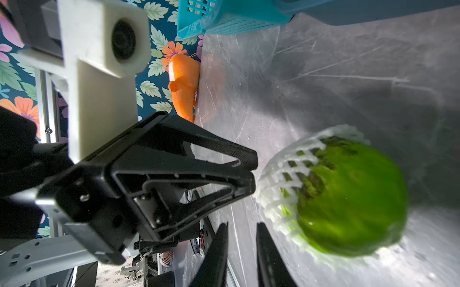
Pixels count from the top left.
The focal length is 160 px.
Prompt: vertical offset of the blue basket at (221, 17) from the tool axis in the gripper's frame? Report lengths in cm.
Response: Up: 11.6 centimetres

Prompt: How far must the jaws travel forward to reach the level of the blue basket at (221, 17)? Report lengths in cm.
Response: 11.6 centimetres

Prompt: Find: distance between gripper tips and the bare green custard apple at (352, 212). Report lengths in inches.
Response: 2.4 inches

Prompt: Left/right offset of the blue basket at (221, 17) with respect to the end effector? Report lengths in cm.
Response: Left: 1.7 centimetres

